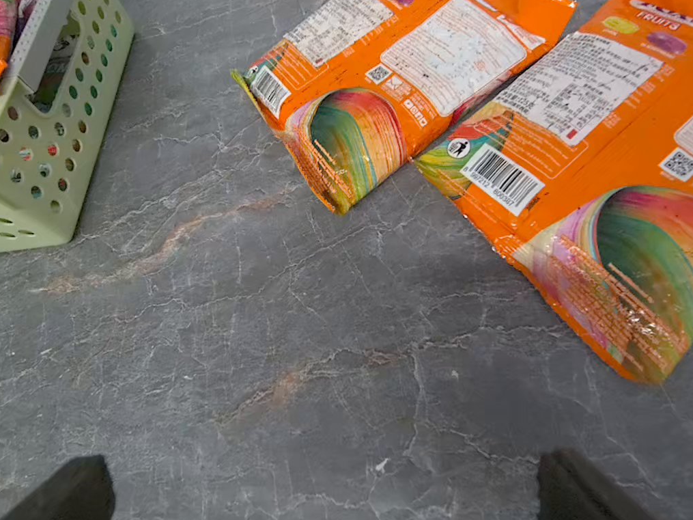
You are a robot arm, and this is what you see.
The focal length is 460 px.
**Question:** Would the orange bag located at 657,152 mostly fit inside a crop of the image's right half?
**Answer:** yes

**Question:** If I poke the pale yellow-green basket located at 6,203 on its left side, will it slide toward the centre of the photo?
**Answer:** yes

